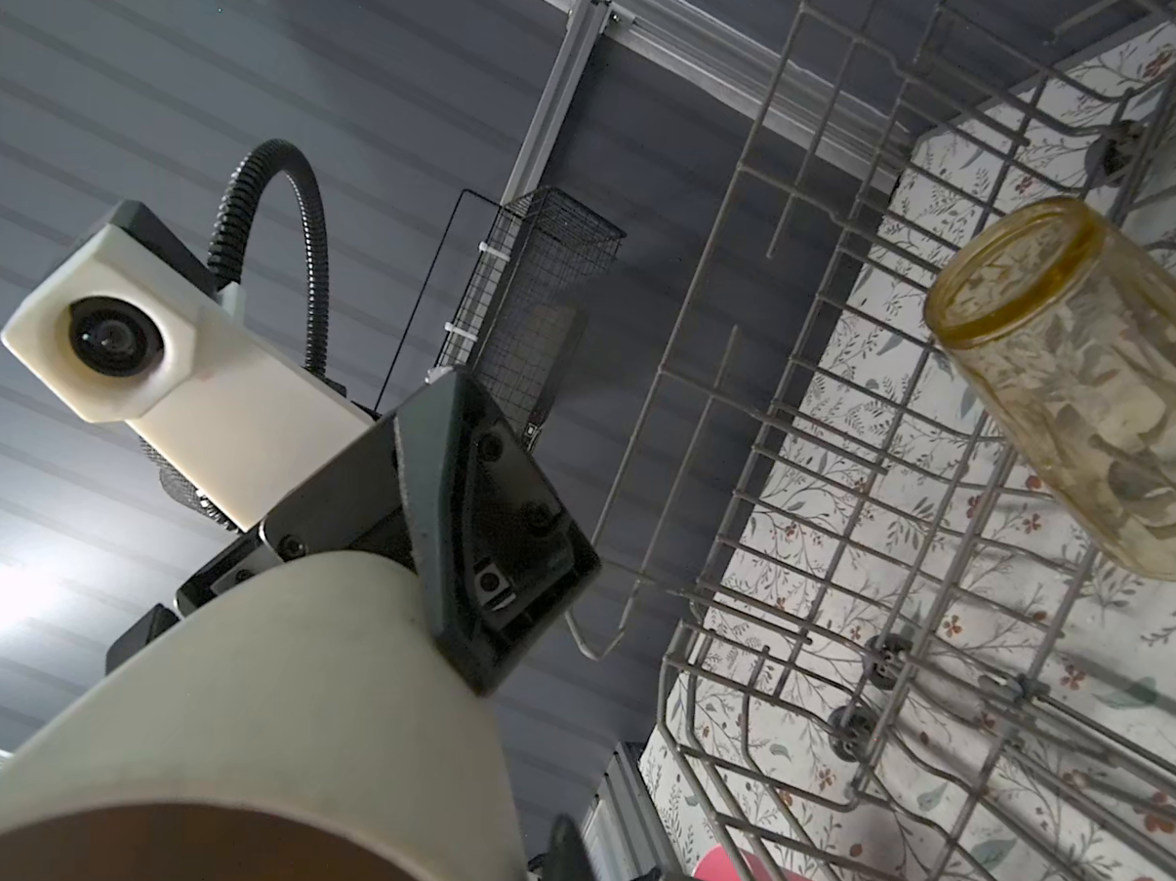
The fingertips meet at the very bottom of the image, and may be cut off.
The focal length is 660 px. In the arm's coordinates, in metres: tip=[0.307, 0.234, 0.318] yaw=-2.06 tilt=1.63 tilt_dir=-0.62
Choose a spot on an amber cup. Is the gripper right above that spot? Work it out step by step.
Amber cup: at (1132, 392)
Spot straight below the gripper: (534, 854)
Gap right in the picture ≈ 0.122 m
Gap up in the picture ≈ 0.152 m
Picture right, in the arm's axes = (cos(yaw), sin(yaw)) = (cos(-2.06), sin(-2.06)) = (-0.470, -0.883)
Picture up, in the arm's axes = (-sin(yaw), cos(yaw)) = (0.883, -0.470)
Move = gap right × picture right + gap up × picture up = 0.122 × (-0.470, -0.883) + 0.152 × (0.883, -0.470) = (0.077, -0.179) m
New position = tip + move = (0.307, 0.234) + (0.077, -0.179) = (0.384, 0.055) m
Distance to move = √(0.077² + (-0.179)²) = 0.195 m
Lined up (within 0.02 m)? 0.195 ≥ 0.02, so no
